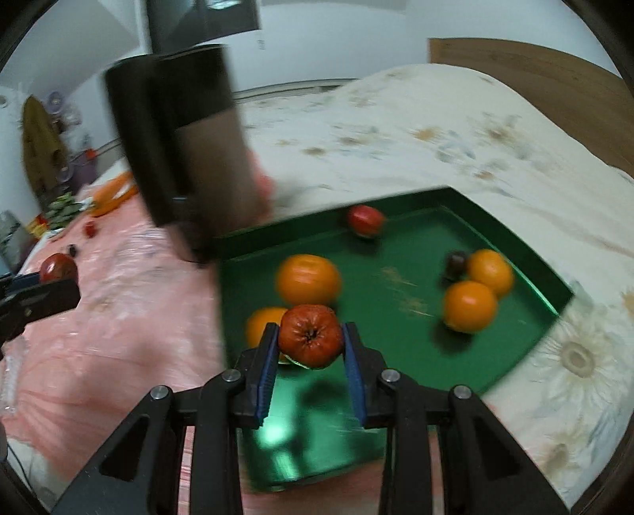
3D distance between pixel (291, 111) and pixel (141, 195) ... 874 mm
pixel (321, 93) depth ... 1071 mm
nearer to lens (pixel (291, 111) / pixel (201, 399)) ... Pixel (201, 399)
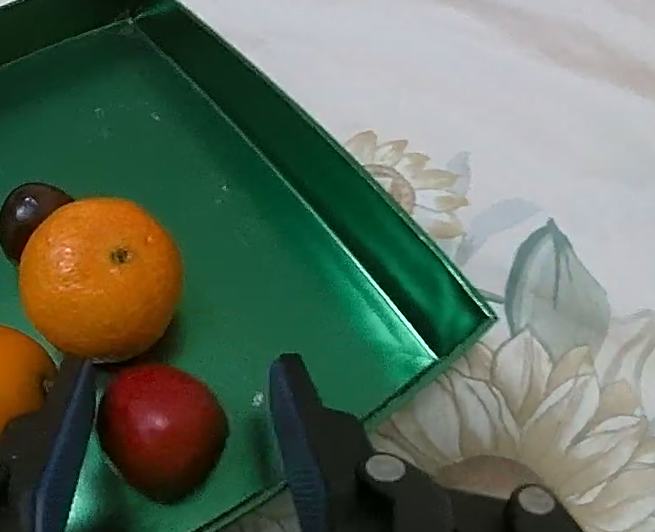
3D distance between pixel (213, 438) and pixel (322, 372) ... 44 mm
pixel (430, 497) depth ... 78 mm
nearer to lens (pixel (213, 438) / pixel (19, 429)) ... Pixel (19, 429)
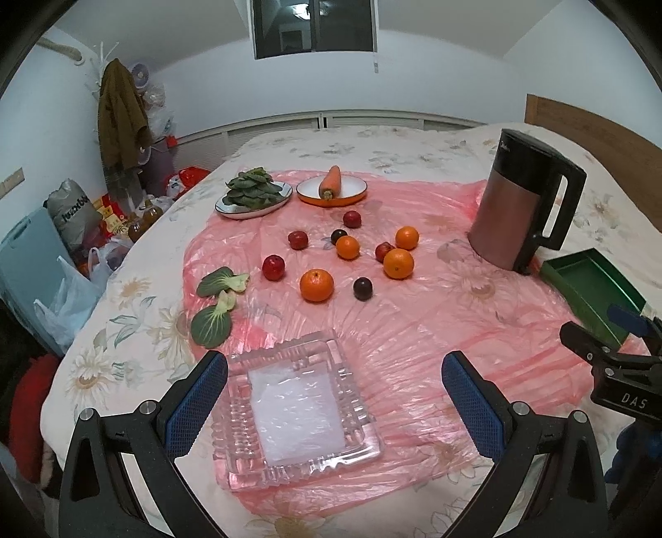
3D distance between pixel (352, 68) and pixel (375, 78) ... 192 mm
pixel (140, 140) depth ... 1162 mm
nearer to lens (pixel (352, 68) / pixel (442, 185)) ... Pixel (442, 185)
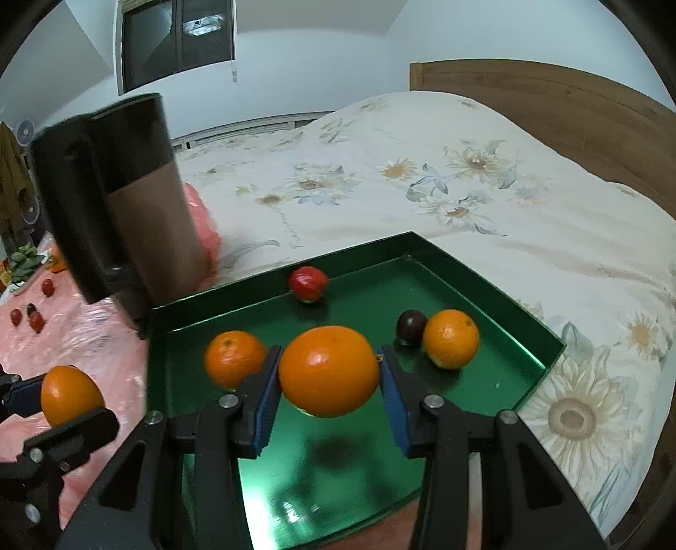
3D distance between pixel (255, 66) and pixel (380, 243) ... 1892 mm
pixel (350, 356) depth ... 94 mm
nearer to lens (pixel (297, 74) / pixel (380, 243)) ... Pixel (380, 243)
